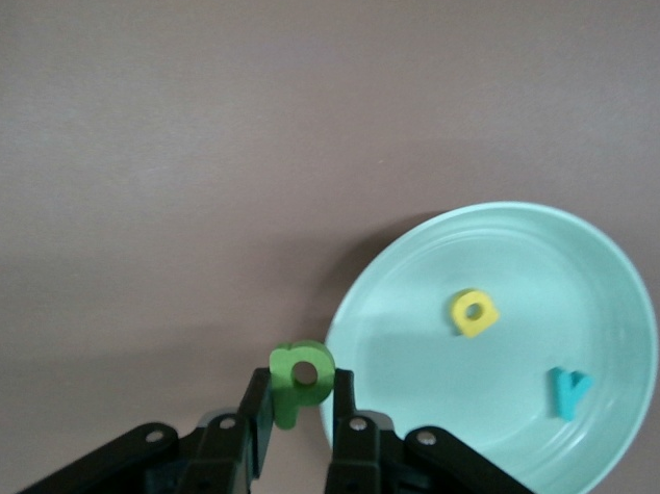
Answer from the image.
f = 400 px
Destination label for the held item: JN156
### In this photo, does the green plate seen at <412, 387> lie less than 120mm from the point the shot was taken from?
No.

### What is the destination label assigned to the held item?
JN156

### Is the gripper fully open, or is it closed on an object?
Closed on an object

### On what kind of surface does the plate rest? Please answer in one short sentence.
The plate rests on a plain, smooth, greyish-brown surface.

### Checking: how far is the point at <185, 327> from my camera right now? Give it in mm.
235mm.

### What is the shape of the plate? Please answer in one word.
Round

